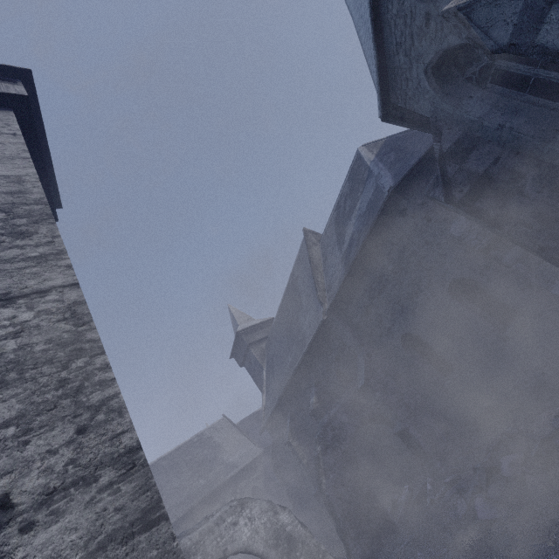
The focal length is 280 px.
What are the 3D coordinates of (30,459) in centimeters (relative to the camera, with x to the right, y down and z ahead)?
(-211, 153, 237)

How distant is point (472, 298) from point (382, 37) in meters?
7.53

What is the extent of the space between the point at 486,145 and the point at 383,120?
2568 millimetres

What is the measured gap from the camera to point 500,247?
7078 millimetres

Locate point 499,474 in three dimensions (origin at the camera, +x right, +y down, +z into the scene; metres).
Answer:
(4.89, 4.35, 6.23)

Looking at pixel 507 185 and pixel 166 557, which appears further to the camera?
pixel 507 185

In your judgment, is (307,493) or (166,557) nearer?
(166,557)

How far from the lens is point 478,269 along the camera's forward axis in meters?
8.36

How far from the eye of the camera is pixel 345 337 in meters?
12.7

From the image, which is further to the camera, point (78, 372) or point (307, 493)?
point (307, 493)

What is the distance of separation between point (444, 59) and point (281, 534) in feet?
42.9

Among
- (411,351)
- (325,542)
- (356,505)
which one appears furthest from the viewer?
(325,542)

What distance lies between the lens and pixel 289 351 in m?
18.0

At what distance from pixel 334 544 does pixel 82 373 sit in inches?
608

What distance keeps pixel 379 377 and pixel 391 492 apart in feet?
17.8

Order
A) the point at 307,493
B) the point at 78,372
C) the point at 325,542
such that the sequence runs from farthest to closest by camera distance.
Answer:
1. the point at 307,493
2. the point at 325,542
3. the point at 78,372

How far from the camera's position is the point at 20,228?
4.30 m

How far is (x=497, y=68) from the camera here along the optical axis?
479 centimetres

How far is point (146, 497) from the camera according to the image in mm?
2383

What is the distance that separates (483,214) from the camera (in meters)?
5.45

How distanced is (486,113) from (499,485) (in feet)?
24.6

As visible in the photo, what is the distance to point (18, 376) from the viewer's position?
2.81m

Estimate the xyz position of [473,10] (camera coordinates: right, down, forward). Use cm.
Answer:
(221, -307, 318)
